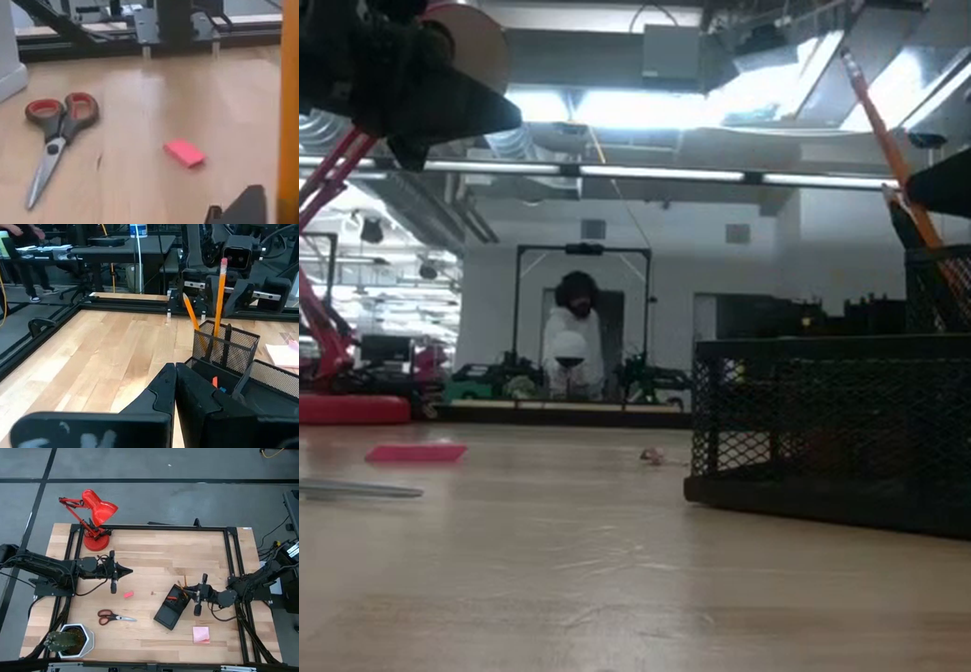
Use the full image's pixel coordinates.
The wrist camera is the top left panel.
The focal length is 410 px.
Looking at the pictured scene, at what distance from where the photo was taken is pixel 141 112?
0.489m

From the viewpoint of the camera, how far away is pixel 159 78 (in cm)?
57.2

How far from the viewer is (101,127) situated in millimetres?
463

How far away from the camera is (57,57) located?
66.1 cm

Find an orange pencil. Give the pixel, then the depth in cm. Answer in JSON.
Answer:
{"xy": [292, 66], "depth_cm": 8.7}

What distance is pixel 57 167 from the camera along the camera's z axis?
403 millimetres

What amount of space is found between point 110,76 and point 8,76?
0.403 ft

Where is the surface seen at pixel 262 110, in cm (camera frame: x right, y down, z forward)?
(13.1, -0.2, 46.7)

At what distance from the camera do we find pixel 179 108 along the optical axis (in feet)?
1.601

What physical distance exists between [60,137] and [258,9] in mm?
3909

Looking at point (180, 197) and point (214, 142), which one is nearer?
point (180, 197)

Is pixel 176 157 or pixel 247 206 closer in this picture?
pixel 247 206

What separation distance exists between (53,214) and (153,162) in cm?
9.8

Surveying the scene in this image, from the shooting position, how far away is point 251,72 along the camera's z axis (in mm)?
568

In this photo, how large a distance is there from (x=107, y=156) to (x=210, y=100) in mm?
155

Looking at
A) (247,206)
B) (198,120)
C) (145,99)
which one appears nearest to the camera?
(247,206)

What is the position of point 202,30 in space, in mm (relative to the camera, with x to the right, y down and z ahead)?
(85, -129, 667)

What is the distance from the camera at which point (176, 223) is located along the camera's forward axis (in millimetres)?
314
